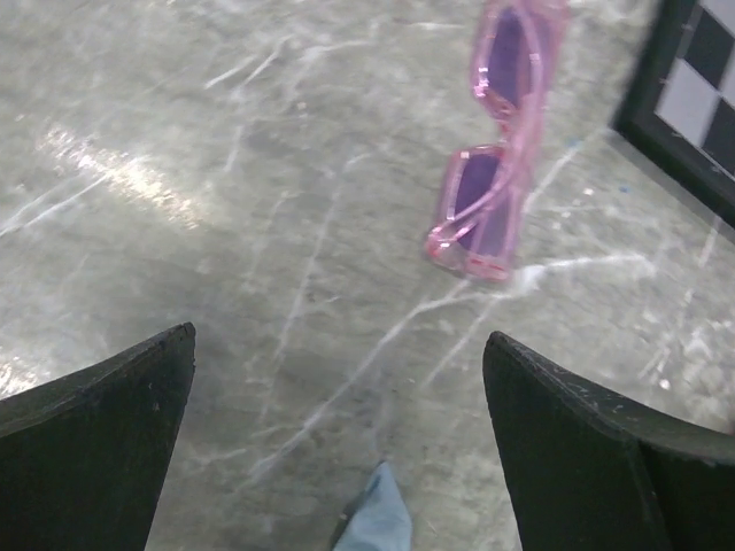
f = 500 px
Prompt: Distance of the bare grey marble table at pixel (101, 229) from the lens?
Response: Approx. 18.4 centimeters.

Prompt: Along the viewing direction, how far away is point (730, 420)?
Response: Approx. 32.3 centimeters.

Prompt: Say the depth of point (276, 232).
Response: Approx. 20.9 centimeters.

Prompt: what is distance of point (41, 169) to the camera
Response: Approx. 17.6 centimeters.

